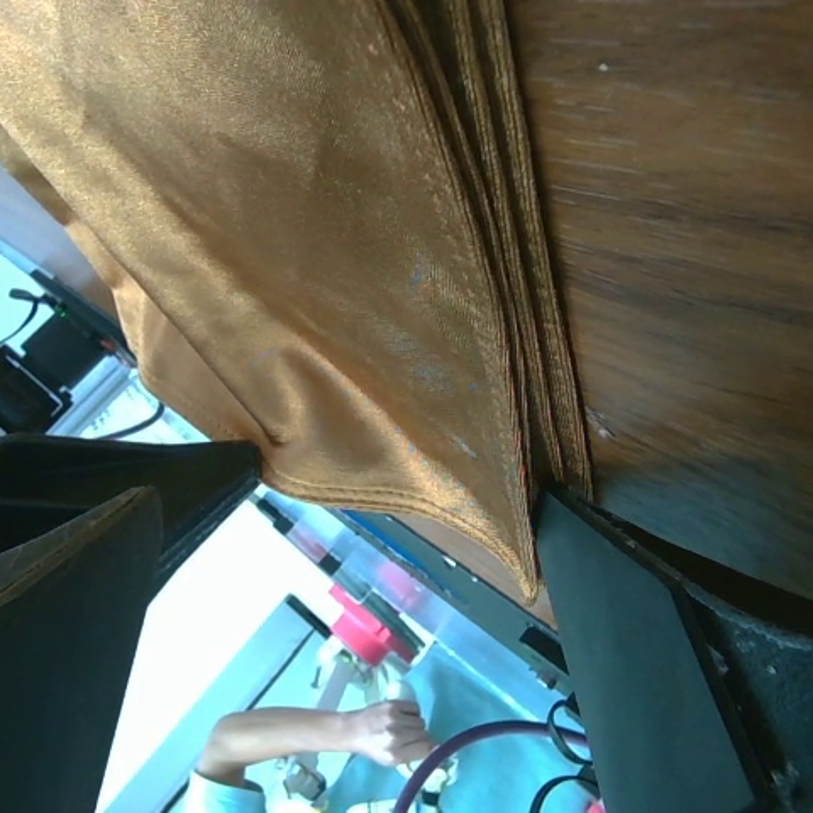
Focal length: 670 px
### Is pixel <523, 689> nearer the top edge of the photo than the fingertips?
no

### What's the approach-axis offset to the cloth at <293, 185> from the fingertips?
0.016 m

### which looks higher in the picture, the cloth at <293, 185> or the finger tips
the cloth at <293, 185>

